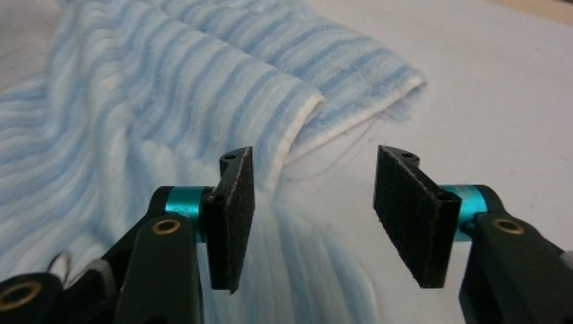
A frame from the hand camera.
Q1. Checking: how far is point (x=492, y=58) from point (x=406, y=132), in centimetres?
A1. 9.0 centimeters

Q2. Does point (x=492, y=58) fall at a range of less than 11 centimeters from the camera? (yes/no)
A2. no

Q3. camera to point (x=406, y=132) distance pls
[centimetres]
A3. 17.1 centimeters

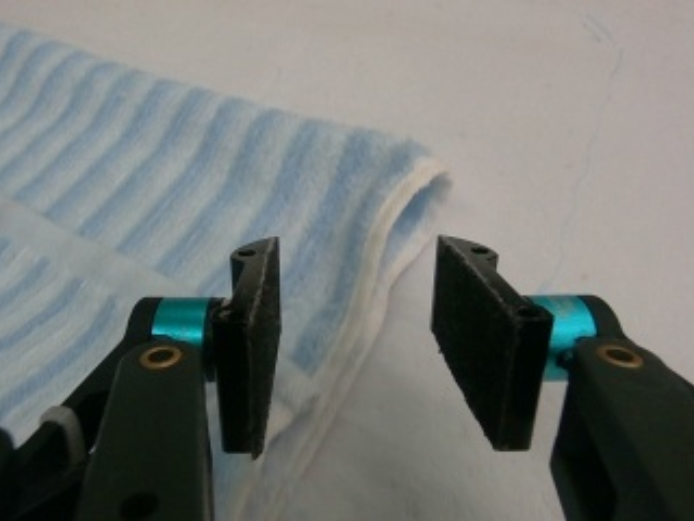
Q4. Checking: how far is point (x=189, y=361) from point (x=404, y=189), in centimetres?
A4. 10.6 centimeters

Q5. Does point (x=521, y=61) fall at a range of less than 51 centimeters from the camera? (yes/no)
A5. yes

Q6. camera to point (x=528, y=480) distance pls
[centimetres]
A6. 11.6 centimeters

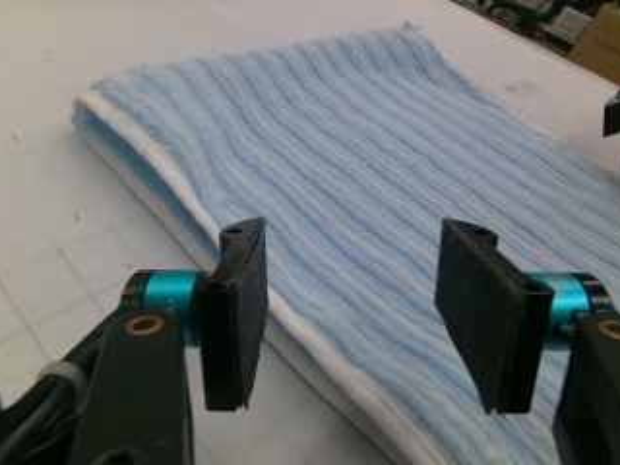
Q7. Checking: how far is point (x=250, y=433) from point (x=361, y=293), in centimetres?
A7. 6.8 centimeters

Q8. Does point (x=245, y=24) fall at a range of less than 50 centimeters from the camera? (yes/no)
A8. yes

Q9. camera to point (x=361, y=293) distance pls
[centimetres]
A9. 16.8 centimeters

